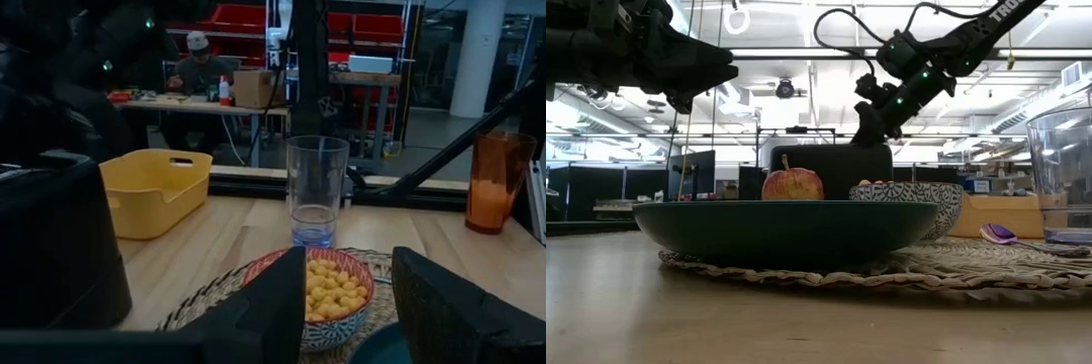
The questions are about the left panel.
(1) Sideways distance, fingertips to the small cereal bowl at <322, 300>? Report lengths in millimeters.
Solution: Left by 10mm
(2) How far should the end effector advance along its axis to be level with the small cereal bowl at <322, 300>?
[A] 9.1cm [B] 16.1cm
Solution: B
